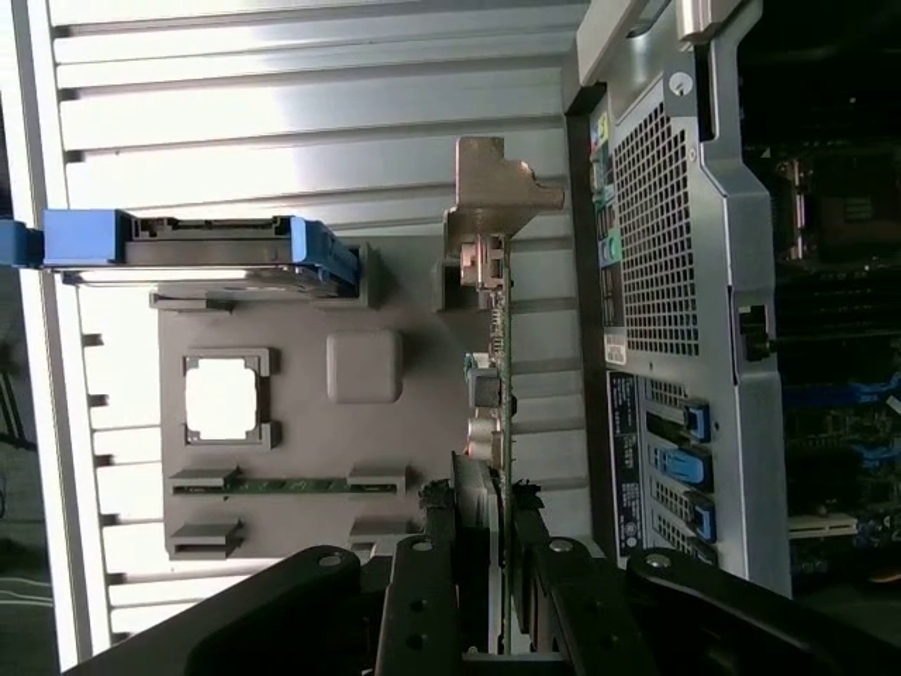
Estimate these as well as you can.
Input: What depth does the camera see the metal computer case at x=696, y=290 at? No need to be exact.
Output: 221 mm.
